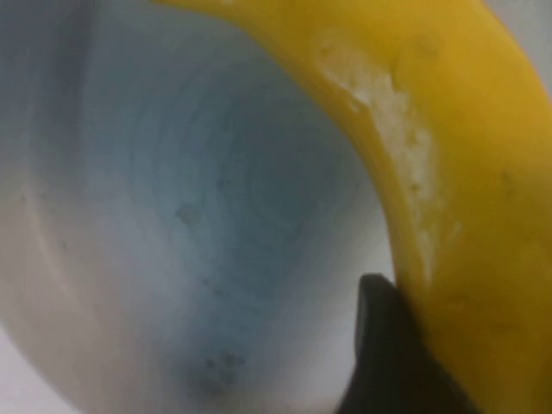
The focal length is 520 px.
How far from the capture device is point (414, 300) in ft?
0.318

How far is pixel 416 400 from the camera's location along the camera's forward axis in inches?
2.65

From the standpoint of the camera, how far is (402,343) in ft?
0.276

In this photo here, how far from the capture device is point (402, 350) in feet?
0.269

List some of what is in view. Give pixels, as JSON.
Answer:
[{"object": "banana", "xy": [457, 172]}, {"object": "plate", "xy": [199, 216]}]

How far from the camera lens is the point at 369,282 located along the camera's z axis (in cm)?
11.3

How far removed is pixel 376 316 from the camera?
0.094 meters

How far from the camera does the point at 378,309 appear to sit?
0.318 feet
